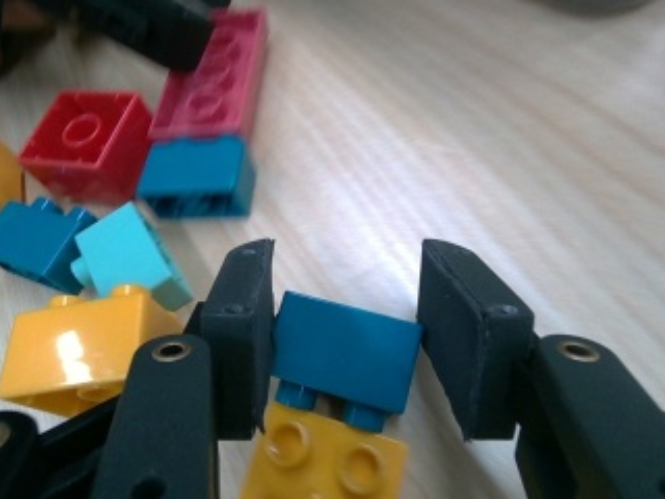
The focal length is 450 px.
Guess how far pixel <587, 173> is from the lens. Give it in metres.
0.133 m

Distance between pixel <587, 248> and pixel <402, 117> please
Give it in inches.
2.7 in

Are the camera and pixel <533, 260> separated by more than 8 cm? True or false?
True

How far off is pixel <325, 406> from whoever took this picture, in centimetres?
9.3 cm

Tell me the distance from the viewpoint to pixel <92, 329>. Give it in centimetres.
9.4 cm

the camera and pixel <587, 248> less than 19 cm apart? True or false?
True

